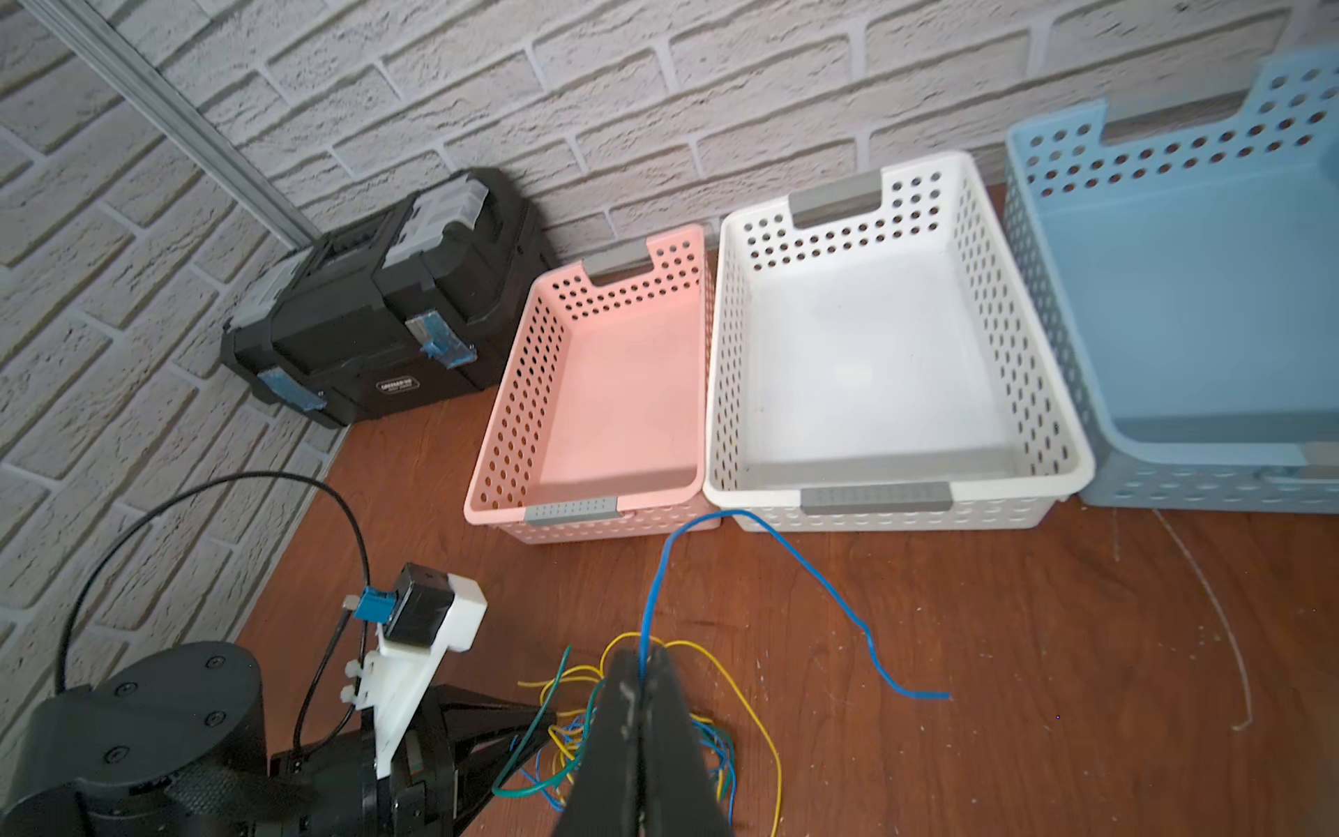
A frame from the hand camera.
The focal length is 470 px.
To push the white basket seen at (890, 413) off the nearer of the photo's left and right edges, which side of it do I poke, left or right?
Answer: left
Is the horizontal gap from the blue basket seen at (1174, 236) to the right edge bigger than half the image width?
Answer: no
